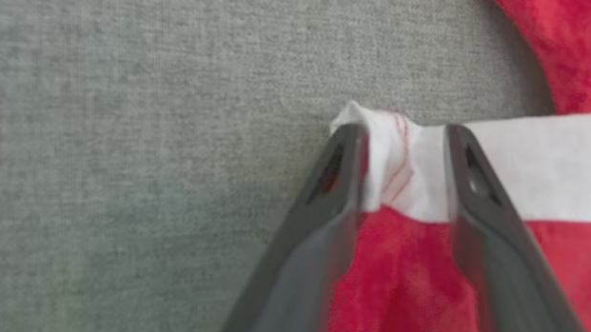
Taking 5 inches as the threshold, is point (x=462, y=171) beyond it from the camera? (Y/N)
N
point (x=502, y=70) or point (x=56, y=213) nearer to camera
point (x=56, y=213)
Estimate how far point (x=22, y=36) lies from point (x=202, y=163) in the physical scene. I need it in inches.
1.7
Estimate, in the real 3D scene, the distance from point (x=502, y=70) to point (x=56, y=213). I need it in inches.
4.6
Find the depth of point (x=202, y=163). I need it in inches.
4.3
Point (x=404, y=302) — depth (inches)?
4.6
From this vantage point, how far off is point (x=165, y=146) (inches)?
4.3
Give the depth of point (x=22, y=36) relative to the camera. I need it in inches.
4.0
